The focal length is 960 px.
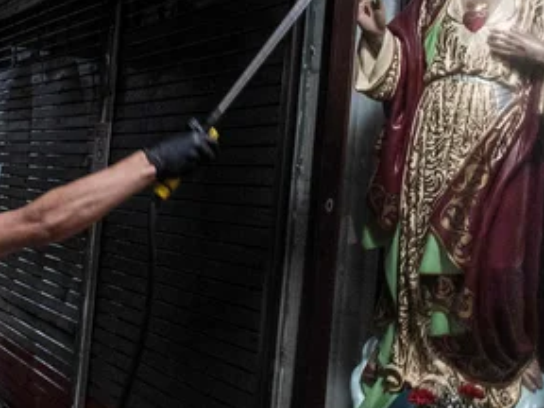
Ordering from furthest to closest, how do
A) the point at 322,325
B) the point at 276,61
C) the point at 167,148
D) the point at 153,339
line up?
1. the point at 153,339
2. the point at 276,61
3. the point at 322,325
4. the point at 167,148

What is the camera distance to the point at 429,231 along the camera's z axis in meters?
4.06

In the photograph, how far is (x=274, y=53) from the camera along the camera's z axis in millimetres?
5477

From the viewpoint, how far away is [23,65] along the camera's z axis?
9824mm

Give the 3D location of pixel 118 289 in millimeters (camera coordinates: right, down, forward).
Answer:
(-1161, 645, 7193)

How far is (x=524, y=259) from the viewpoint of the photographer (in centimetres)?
392

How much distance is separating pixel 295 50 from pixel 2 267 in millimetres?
6346

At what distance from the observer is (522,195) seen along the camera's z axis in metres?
3.91

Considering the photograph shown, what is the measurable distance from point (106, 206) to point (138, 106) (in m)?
4.28

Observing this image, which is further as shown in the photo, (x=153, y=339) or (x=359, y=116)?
(x=153, y=339)

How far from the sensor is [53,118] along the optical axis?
876 cm

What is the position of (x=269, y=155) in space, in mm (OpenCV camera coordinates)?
(-18, -276, 5464)

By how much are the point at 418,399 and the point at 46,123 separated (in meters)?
5.89

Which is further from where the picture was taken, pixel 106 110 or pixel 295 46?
pixel 106 110

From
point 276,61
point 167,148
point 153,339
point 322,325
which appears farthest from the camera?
point 153,339

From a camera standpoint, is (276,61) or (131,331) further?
(131,331)

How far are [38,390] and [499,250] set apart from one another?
5617 mm

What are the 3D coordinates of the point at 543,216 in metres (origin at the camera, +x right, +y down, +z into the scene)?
(1.07, 0.04, 3.90)

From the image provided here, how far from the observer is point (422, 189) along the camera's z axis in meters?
4.08

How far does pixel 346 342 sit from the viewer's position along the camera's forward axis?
4245 mm

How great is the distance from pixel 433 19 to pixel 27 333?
5.97 m

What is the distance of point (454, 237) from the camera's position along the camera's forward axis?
403 cm

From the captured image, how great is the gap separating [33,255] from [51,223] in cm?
620
